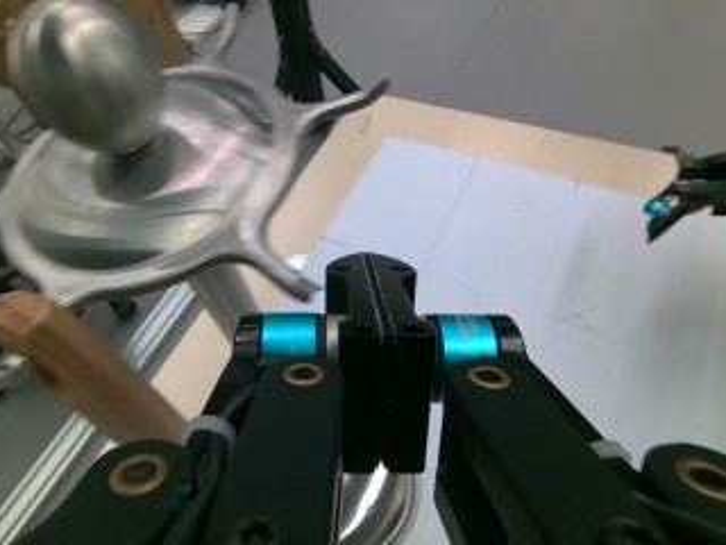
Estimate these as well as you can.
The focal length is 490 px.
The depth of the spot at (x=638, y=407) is 46.9 centimetres.
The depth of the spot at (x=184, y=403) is 50.4 centimetres.
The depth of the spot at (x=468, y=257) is 57.4 centimetres.
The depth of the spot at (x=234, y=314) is 18.6 centimetres.
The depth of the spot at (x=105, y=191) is 11.9 centimetres.
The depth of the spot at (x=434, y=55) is 182.3 centimetres.
